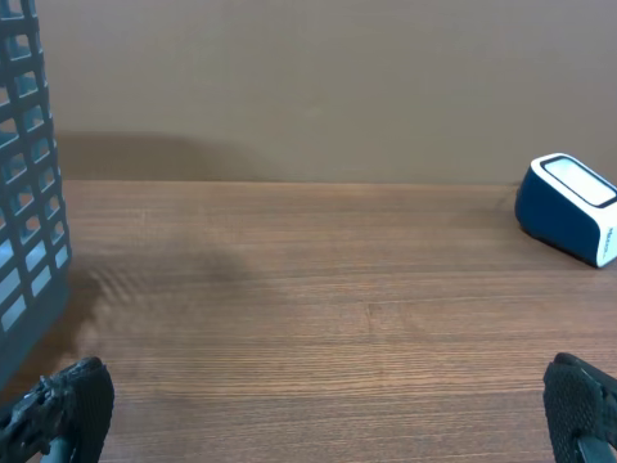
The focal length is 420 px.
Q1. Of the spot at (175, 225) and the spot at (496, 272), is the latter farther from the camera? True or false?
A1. false

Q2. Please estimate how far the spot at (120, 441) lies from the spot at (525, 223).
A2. 471 mm

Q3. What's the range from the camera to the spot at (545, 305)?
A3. 387 mm

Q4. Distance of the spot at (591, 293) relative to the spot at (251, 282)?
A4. 342 mm

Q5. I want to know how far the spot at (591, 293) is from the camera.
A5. 404 mm

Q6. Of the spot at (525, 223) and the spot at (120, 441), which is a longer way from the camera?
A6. the spot at (525, 223)

